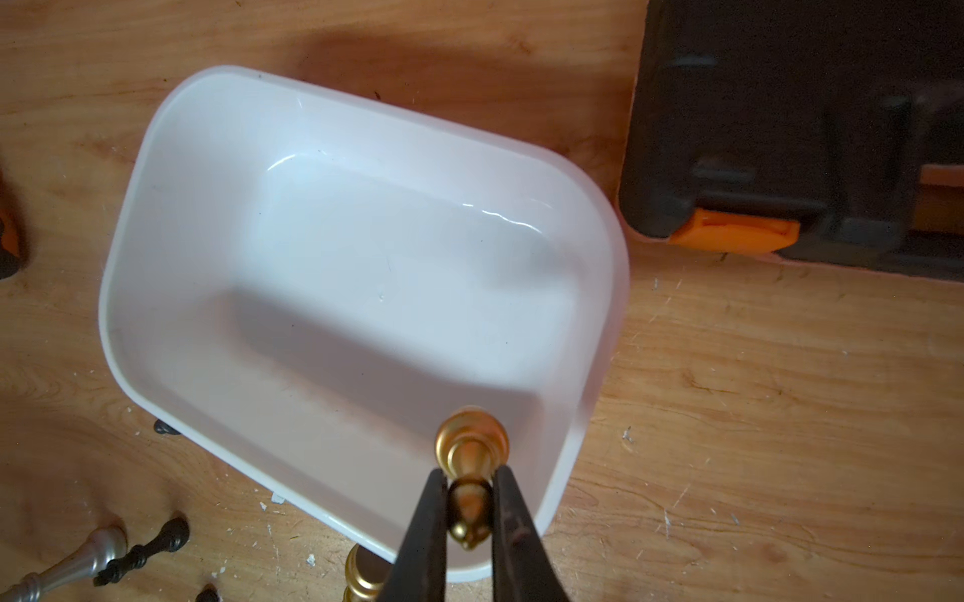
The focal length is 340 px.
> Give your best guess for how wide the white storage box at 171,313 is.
around 16.6 cm
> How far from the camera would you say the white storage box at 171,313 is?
around 20.5 cm
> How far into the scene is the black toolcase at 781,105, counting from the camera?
around 12.0 cm
